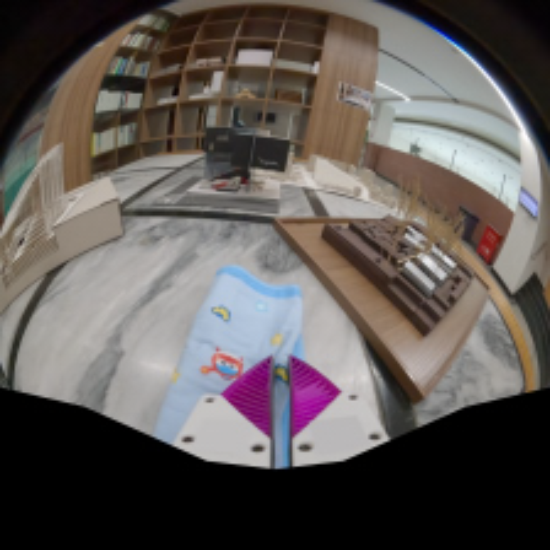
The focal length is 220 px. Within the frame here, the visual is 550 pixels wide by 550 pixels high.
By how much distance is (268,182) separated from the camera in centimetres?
73.1

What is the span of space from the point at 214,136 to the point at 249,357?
698 millimetres

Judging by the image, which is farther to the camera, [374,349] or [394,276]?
[394,276]

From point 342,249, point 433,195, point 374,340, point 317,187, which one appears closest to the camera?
point 374,340

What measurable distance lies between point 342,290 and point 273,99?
9.912 ft

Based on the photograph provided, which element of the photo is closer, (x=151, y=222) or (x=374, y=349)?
(x=374, y=349)

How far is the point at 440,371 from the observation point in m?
0.20

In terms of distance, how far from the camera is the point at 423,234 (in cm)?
51.3

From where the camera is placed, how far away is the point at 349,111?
1.89 meters

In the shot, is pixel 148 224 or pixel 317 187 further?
pixel 317 187

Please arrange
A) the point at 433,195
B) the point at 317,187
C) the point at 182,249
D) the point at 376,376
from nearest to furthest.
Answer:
the point at 376,376, the point at 182,249, the point at 317,187, the point at 433,195

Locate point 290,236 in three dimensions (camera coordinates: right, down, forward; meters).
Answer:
(0.030, -0.072, 0.408)

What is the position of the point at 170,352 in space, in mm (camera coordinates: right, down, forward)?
(-114, 85, 203)

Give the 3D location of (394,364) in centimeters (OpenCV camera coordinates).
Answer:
(14.4, 10.9, 21.4)

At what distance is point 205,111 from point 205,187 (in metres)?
4.38

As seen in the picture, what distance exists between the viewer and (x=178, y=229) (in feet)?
1.36

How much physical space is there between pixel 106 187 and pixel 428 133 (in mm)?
6561

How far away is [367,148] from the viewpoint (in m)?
5.37

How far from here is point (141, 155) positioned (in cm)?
211.9

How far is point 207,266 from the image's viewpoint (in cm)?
33.3

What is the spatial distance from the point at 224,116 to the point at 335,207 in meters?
2.73

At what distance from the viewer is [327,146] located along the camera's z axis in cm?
218.7

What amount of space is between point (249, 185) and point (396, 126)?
726.5 cm
